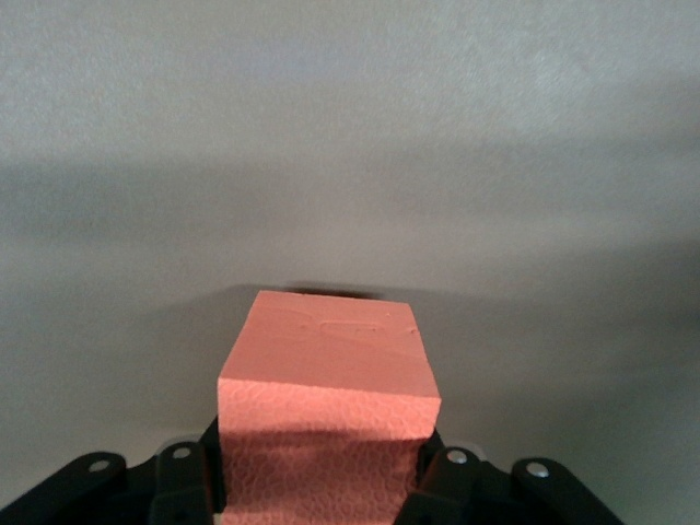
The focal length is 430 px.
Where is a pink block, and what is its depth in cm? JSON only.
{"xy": [329, 398], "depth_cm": 11.2}
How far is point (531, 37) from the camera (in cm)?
16.0
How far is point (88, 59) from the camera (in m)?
0.150
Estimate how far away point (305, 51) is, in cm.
15.5
